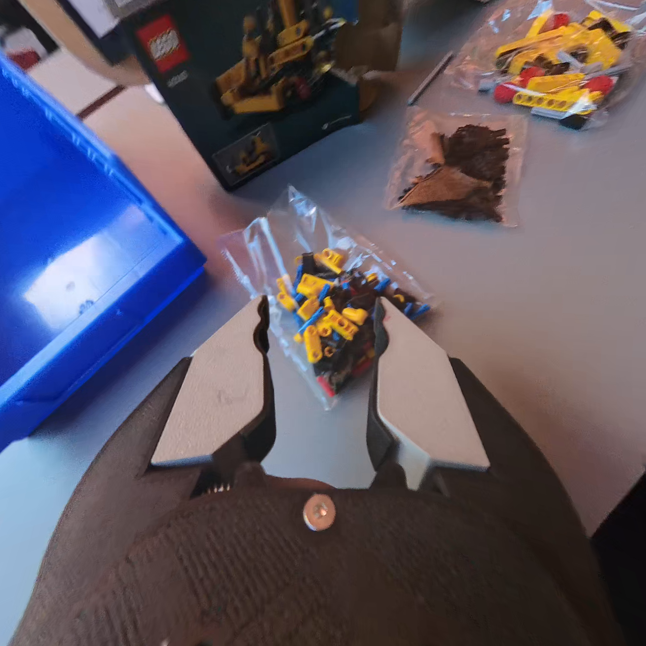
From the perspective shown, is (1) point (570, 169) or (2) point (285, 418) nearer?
(2) point (285, 418)

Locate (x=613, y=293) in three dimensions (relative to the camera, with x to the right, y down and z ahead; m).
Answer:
(0.187, -0.019, 0.175)

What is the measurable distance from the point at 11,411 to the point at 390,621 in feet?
0.773

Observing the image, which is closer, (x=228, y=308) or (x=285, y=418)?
(x=285, y=418)

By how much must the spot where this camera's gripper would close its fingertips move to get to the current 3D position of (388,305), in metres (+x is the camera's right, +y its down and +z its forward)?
(0.029, 0.007, -0.031)

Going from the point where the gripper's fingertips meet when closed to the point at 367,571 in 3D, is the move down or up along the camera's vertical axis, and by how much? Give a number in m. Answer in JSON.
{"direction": "down", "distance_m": 0.054}

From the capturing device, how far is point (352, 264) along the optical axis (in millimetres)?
206

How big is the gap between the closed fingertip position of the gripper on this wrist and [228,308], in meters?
0.097

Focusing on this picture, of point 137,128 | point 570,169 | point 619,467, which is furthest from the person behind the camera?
point 137,128

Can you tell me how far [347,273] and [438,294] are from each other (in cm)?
6.6

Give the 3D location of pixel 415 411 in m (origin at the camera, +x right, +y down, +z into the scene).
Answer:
(0.025, 0.024, 0.073)

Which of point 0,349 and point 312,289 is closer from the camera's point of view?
point 312,289

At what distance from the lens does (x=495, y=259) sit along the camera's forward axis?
194 millimetres

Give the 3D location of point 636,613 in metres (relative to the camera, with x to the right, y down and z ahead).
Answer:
(0.152, 0.141, 0.131)

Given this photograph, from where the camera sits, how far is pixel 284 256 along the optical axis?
8.56 inches

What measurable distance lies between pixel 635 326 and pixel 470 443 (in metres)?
0.189

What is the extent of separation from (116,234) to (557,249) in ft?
1.199

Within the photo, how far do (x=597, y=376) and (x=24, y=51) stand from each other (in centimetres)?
239.1

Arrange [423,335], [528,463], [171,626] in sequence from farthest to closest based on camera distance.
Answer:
[423,335]
[528,463]
[171,626]

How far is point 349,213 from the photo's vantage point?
226 millimetres

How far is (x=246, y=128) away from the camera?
21.2cm

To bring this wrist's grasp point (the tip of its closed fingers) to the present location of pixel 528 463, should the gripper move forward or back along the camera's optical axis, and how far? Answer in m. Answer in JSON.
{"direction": "back", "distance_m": 0.091}

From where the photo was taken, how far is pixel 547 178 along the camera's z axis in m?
0.207

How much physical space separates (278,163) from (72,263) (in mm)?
213

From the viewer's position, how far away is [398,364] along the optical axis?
3.49 inches

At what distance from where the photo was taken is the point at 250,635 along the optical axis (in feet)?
0.123

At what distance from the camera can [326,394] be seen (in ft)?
0.595
